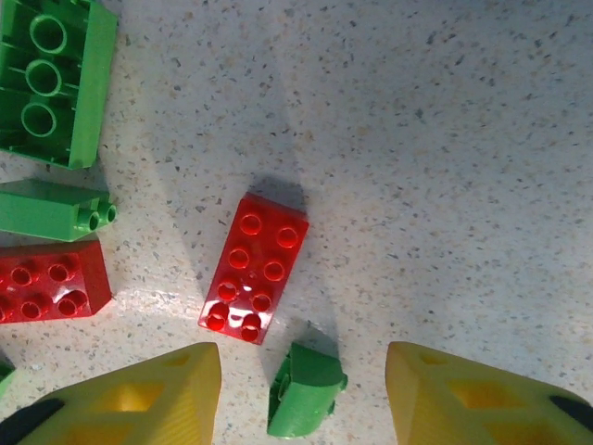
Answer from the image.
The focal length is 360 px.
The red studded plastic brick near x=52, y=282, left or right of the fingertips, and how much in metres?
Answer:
The off-center distance of the red studded plastic brick near x=52, y=282 from the gripper centerline is 0.109 metres to the left.
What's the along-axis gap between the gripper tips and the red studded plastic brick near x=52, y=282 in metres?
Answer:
Along the gripper's pointing direction, the red studded plastic brick near x=52, y=282 lies ahead of the fingertips by 0.062 metres.
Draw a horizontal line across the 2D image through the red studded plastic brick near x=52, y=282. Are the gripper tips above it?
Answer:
No.
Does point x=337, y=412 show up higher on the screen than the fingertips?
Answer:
No.
